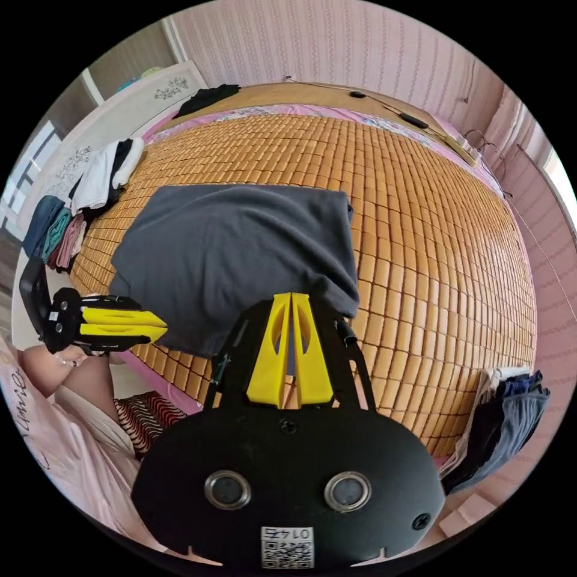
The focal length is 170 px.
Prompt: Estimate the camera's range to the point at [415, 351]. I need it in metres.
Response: 0.186 m.

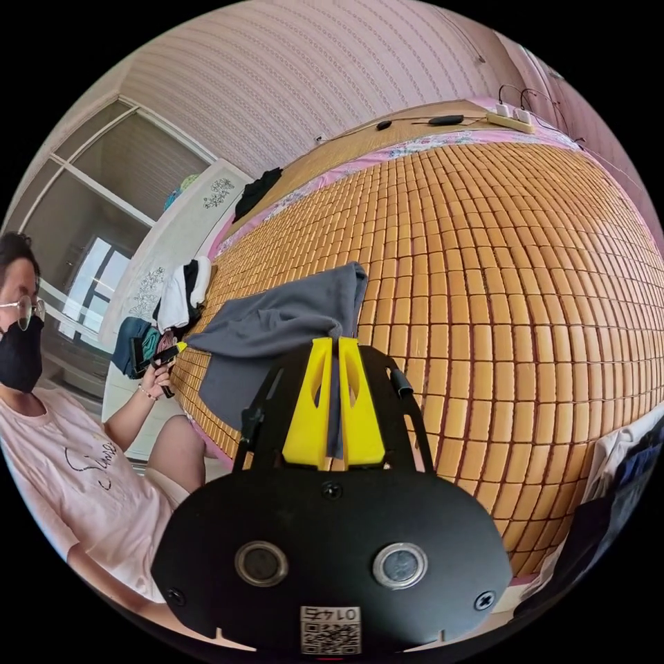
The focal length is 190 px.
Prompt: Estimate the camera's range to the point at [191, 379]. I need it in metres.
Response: 0.562 m.

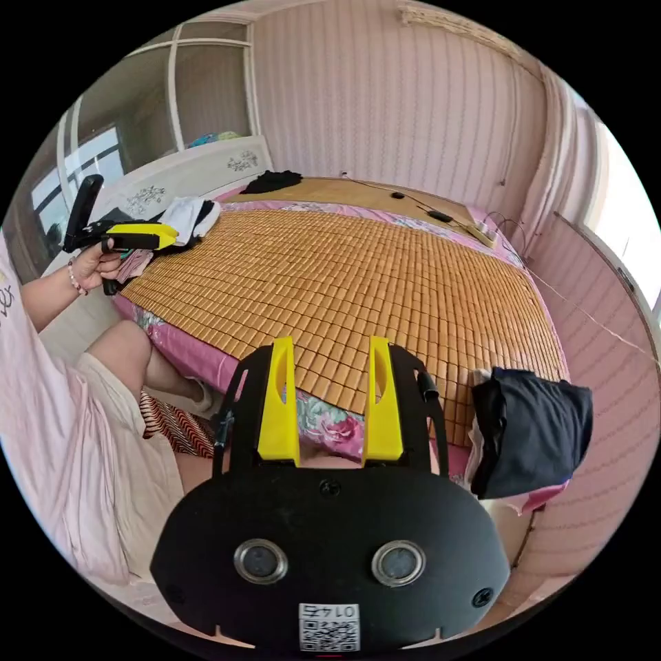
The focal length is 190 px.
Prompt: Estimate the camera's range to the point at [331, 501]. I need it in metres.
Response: 0.040 m.

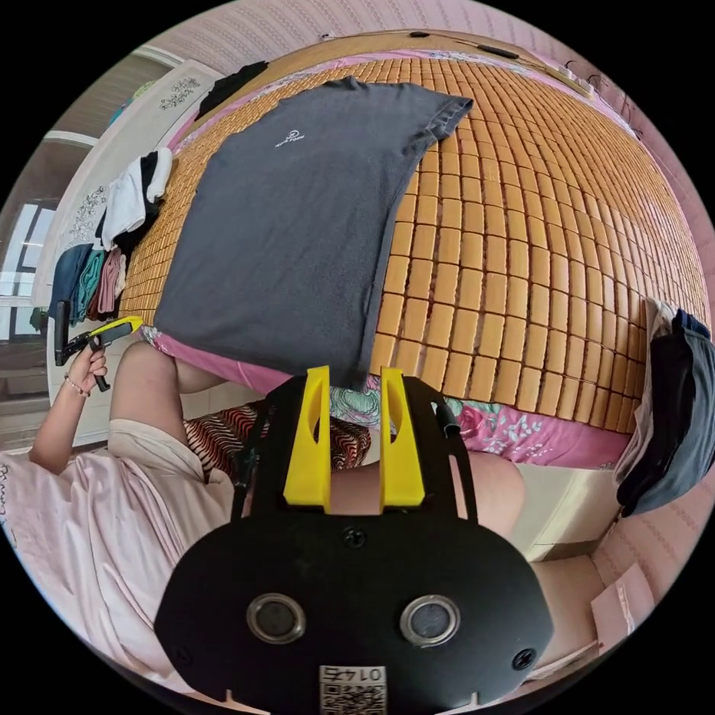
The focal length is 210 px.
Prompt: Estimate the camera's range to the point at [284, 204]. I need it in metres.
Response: 0.242 m.

